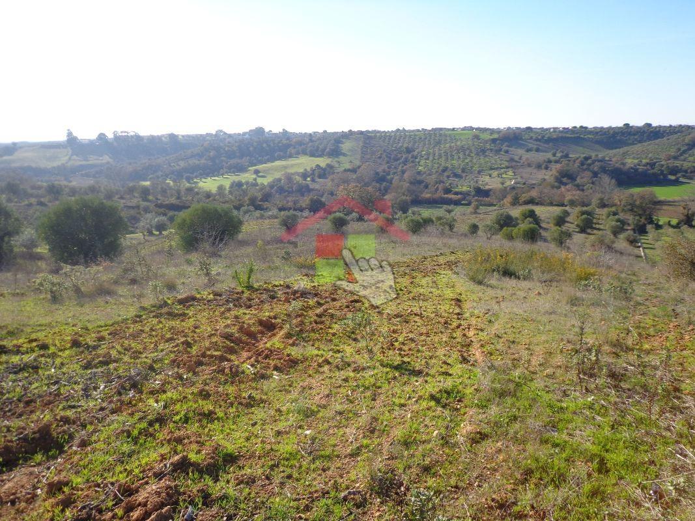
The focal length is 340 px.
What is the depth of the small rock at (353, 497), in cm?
295.1
